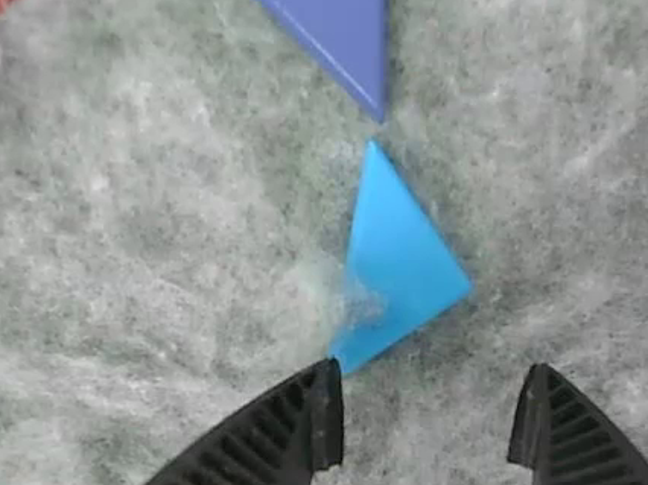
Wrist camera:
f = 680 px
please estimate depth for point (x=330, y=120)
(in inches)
Around 5.2 in
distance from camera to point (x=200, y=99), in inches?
Around 5.3 in
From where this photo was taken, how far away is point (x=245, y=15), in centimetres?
Around 13.1 cm
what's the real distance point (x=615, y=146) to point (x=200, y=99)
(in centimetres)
Around 8.0 cm
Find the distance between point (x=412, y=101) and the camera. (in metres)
Around 0.131 m
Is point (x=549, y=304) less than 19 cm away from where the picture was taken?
Yes
